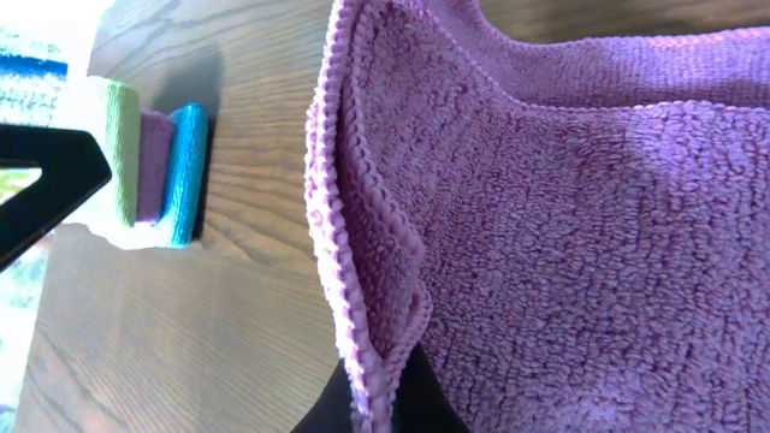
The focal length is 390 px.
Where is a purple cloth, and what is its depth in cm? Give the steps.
Position in the image: (157, 122)
Edge pixels: (152, 223), (158, 113)
Size in pixels = √((158 − 152)² + (223 − 113)²) = 110 px
Actual size ≈ 9.3 cm
Distance = focal length × actual size / size in pixels = 390 × 9.3 / 110 = 33.0 cm
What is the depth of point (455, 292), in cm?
13.9
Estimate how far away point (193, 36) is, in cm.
40.6
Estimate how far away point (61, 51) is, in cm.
83.5
